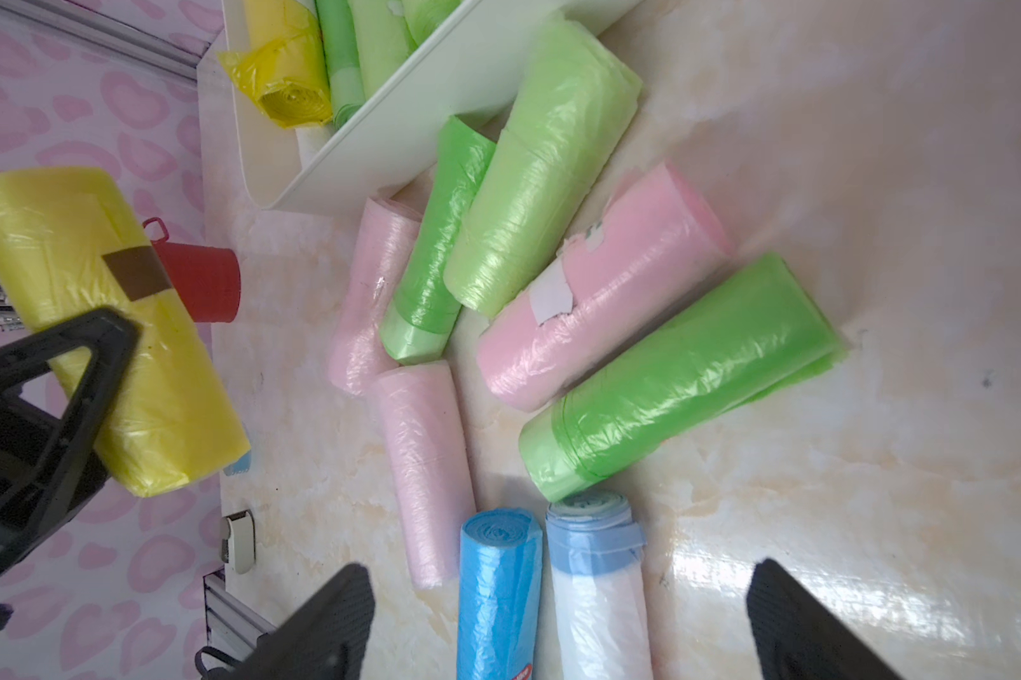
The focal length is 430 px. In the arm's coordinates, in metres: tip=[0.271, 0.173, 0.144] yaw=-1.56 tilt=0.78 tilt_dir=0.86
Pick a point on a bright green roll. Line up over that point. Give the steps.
Bright green roll: pixel (750, 340)
Where the gripper would land: (724, 464)
Gap right in the image ≈ 0.021 m
Gap up in the image ≈ 0.054 m
Image right, in the arm's axes = (cos(yaw), sin(yaw)) = (cos(-1.56), sin(-1.56)) = (0.011, -1.000)
Image up, in the arm's axes = (-sin(yaw), cos(yaw)) = (1.000, 0.011)
Move = gap right * image right + gap up * image up = 0.021 * (0.011, -1.000) + 0.054 * (1.000, 0.011) = (0.054, -0.020) m
New position = tip + move = (0.271, 0.173) + (0.054, -0.020) = (0.325, 0.153) m
Length of the move = sqrt(0.054^2 + (-0.020)^2) = 0.058 m
Lined up already (within 0.02 m)? 0.058 >= 0.02, so no
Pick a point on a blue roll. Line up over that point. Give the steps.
Blue roll: pixel (500, 534)
Where the gripper would land: (724, 464)
Gap right in the image ≈ -0.125 m
Gap up in the image ≈ -0.054 m
Image right, in the arm's axes = (cos(yaw), sin(yaw)) = (cos(-1.56), sin(-1.56)) = (0.011, -1.000)
Image up, in the arm's axes = (-sin(yaw), cos(yaw)) = (1.000, 0.011)
Move = gap right * image right + gap up * image up = -0.125 * (0.011, -1.000) + (-0.054) * (1.000, 0.011) = (-0.055, 0.124) m
New position = tip + move = (0.271, 0.173) + (-0.055, 0.124) = (0.216, 0.297) m
Length of the move = sqrt((-0.055)^2 + 0.124^2) = 0.136 m
Lined up already (within 0.02 m)? 0.136 >= 0.02, so no
